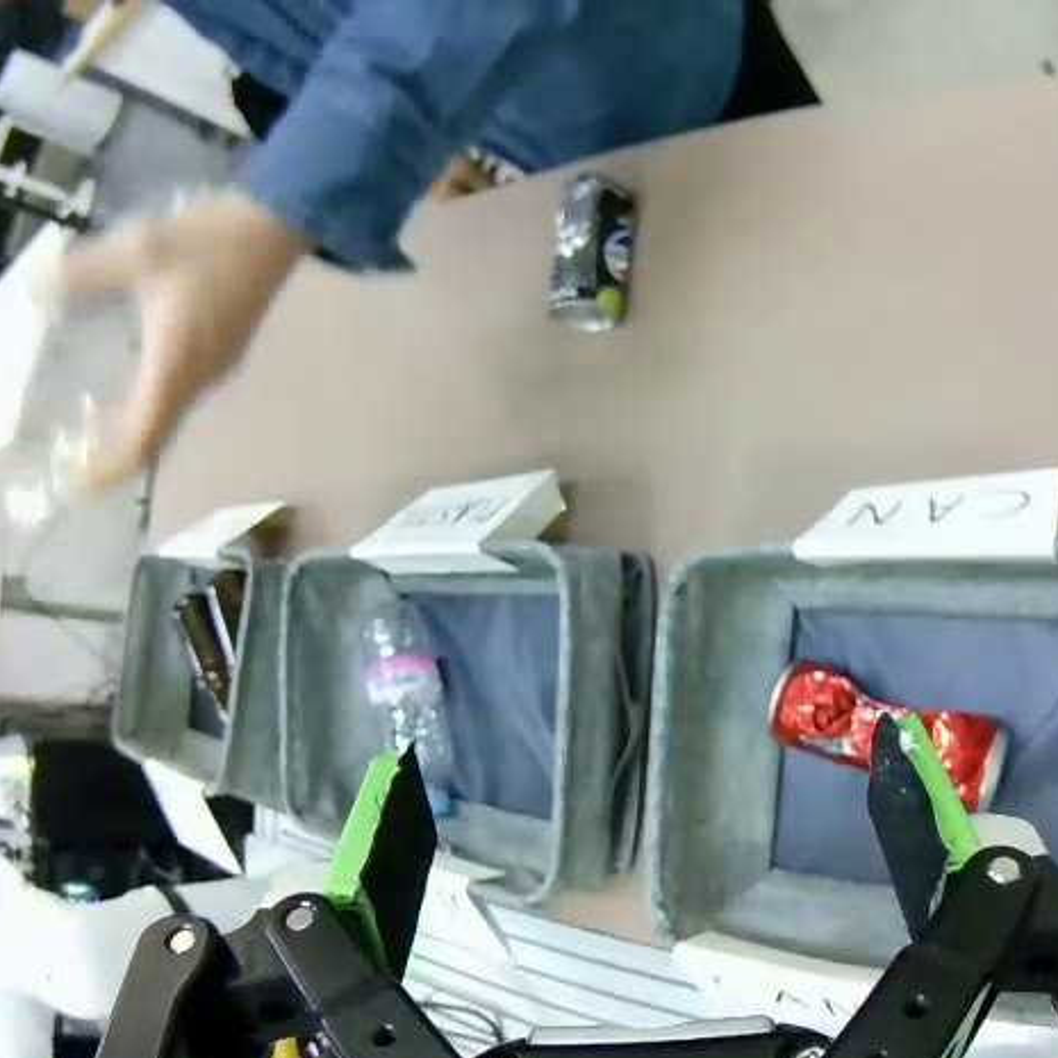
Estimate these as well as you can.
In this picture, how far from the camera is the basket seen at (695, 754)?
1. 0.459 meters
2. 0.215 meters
1
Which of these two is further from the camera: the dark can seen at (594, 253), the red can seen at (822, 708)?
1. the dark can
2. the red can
1
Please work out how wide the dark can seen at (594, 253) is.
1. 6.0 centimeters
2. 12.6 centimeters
1
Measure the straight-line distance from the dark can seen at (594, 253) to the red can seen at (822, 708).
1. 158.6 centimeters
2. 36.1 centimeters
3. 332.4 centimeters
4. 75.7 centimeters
2
